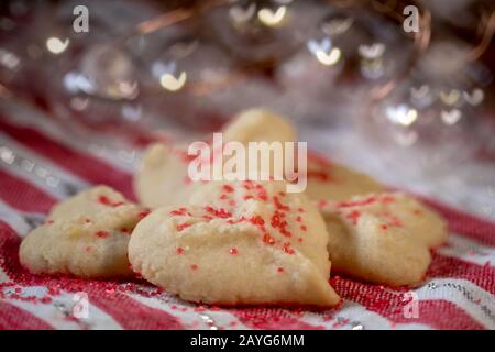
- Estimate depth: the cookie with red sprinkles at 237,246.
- About 26.1 centimetres from the camera.
